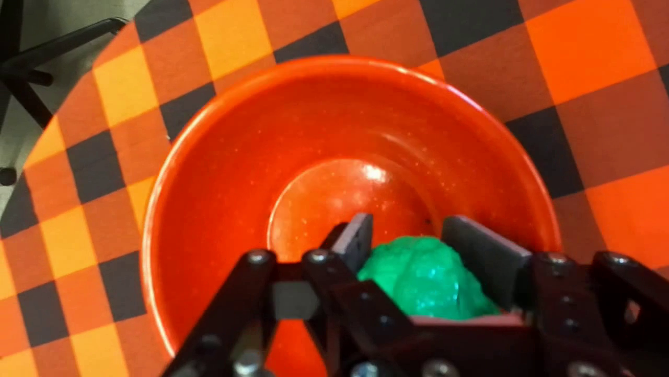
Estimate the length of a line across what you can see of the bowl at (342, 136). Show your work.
Physical span ≈ 15.3 cm
Opposite edges: (143, 231), (509, 133)
Span in pixels = √((509 - 143)² + (231 - 133)²) = 379 px
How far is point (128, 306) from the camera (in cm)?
25.4
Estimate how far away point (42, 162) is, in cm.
27.1
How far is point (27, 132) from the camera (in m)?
1.351
